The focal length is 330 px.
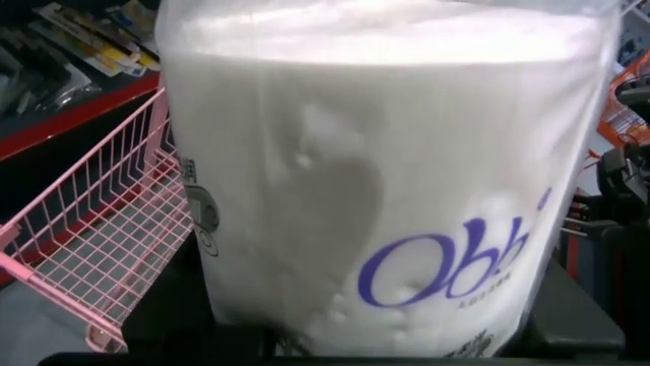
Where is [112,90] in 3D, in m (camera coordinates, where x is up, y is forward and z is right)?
(0.243, 0.868, -0.540)

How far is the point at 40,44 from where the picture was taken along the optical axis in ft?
2.69

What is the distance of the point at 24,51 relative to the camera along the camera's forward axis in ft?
2.58

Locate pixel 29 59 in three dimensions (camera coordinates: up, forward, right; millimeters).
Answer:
(290, 776, -671)

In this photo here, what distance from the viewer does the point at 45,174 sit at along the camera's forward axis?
33.26 inches

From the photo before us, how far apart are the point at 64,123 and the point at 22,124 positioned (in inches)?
3.00

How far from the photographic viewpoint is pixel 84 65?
0.85m

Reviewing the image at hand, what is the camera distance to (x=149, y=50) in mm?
972

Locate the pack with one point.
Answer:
[386, 153]

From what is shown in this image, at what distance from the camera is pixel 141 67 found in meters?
0.93

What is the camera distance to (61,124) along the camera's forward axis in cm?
79.9

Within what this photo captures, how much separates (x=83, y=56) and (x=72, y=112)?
0.16 m

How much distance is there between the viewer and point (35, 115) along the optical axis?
0.76m

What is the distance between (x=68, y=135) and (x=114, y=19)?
1.299ft
